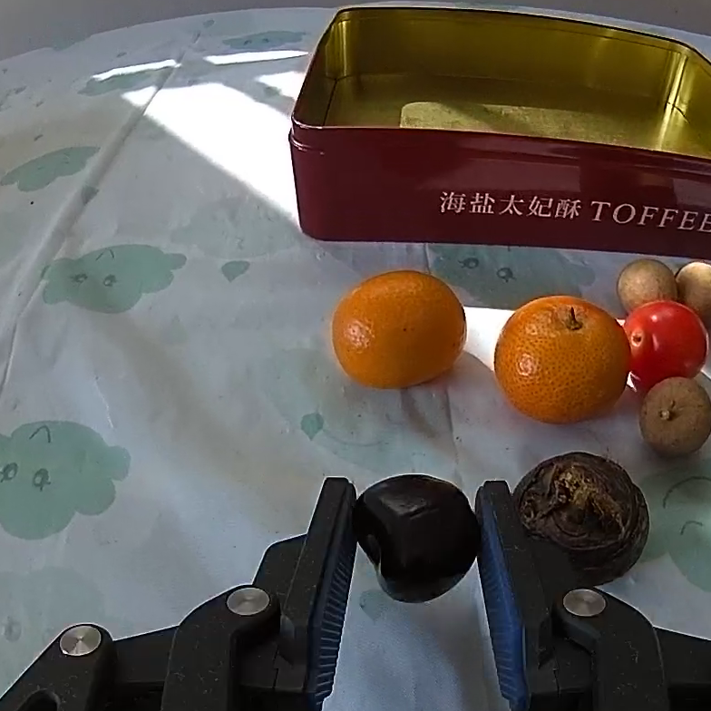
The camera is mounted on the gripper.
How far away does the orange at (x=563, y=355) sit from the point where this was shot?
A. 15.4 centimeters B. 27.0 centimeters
A
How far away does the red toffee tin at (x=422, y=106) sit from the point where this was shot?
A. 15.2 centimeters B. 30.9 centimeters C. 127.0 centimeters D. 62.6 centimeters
B
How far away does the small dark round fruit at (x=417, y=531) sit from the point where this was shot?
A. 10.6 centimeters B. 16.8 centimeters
A
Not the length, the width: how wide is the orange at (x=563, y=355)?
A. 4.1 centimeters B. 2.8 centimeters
A
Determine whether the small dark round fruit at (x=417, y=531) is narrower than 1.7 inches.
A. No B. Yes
B
